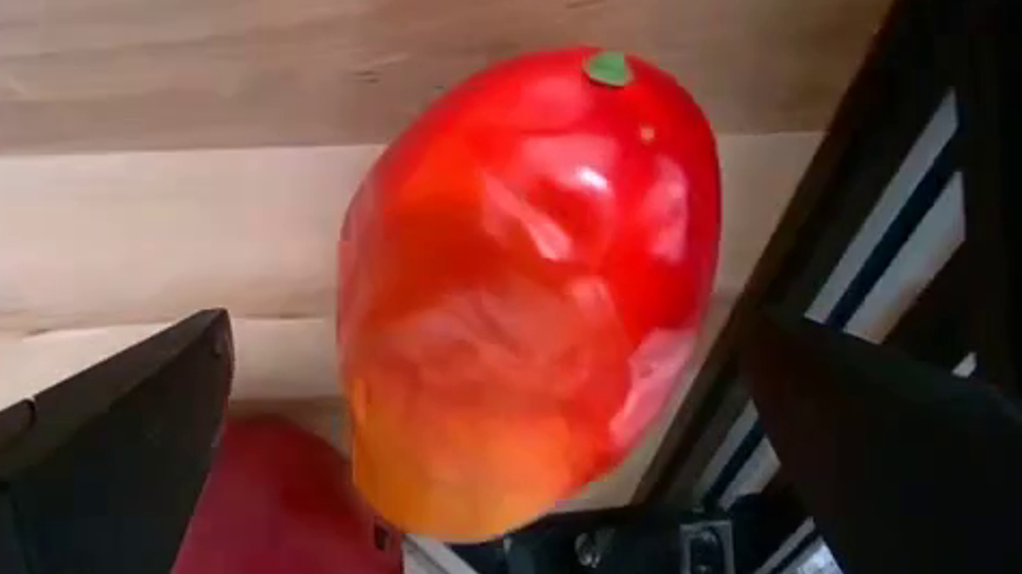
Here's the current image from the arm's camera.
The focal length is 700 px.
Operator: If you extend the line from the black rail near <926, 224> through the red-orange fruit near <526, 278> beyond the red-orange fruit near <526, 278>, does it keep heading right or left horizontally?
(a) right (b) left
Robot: (b)
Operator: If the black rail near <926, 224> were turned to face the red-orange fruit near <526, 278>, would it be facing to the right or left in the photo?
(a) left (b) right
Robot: (a)
